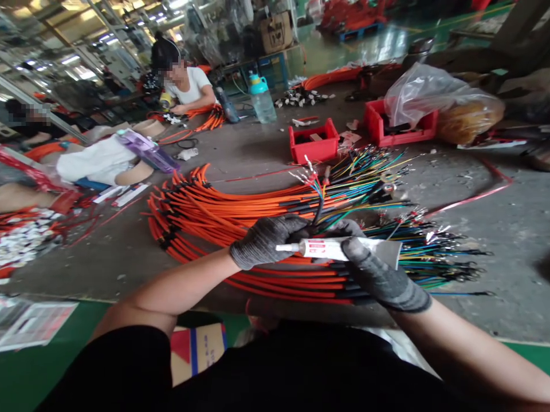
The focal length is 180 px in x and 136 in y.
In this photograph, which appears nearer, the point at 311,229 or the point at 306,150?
the point at 311,229

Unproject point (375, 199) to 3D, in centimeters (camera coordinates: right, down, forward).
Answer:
(27.4, -2.4, 51.3)

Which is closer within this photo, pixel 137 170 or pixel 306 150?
pixel 306 150

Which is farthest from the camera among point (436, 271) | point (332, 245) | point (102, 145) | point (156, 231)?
point (102, 145)

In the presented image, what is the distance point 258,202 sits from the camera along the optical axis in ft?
1.772

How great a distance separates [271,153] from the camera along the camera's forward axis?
0.792 metres

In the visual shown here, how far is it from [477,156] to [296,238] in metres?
0.674

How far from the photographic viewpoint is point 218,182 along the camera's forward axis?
0.717m

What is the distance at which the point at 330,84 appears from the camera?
1.306 metres

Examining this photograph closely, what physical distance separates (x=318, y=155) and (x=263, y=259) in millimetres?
547

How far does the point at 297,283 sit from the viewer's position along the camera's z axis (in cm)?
39.6

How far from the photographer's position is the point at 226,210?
21.49 inches

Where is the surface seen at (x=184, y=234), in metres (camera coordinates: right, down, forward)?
(-0.302, 0.126, 0.577)

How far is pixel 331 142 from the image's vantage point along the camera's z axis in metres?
0.604

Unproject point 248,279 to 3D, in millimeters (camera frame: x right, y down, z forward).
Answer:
(-66, 237, 429)

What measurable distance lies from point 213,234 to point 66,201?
102.5 cm

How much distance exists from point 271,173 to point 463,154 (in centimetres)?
58.7

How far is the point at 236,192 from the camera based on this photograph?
647mm

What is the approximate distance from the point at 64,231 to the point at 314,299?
1115 mm

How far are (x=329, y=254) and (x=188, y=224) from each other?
48.7 cm

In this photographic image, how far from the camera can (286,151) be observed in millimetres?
789

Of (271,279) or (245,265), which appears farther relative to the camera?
(271,279)

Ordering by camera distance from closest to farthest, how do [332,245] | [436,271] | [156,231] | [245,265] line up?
[332,245]
[245,265]
[436,271]
[156,231]
